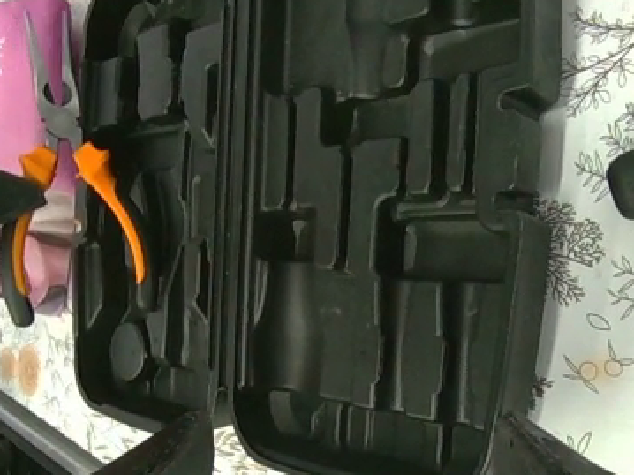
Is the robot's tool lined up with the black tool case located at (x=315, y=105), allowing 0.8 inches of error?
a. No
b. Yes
a.
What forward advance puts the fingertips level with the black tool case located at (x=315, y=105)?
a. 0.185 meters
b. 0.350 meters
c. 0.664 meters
a.
